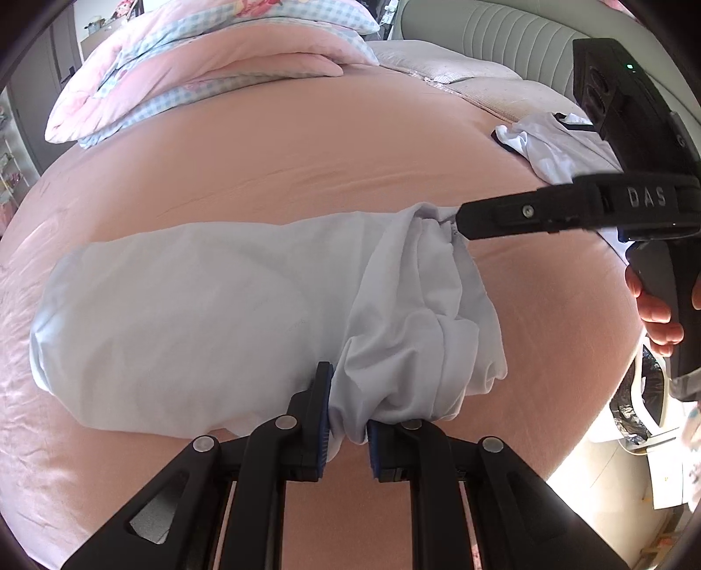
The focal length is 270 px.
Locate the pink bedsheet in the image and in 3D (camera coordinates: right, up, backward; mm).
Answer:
(307, 145), at (-52, 204, -313)

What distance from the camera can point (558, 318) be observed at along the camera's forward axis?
181 millimetres

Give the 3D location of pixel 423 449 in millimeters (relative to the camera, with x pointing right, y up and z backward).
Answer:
(22, -43, -67)

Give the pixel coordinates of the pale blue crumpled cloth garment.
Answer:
(210, 316)

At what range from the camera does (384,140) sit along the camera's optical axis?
320mm

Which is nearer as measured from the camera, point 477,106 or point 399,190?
point 399,190

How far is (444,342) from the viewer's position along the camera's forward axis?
89mm

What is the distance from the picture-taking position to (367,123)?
0.354 m

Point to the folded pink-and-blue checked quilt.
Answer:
(184,75)

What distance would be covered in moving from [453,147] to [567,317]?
27.7cm

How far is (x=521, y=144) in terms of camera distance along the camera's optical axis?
32.1cm

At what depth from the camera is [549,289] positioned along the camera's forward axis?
0.642 feet

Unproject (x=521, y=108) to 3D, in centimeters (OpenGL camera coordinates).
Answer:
(42.8, 46.5, -42.6)

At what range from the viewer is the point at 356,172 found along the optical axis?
0.900ft

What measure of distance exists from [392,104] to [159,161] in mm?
440

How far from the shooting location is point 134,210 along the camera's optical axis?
26.0cm

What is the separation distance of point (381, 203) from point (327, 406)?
8.13 inches

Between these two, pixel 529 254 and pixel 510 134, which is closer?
pixel 529 254

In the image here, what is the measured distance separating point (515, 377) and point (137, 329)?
27.0 cm

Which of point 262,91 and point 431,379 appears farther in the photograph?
point 262,91
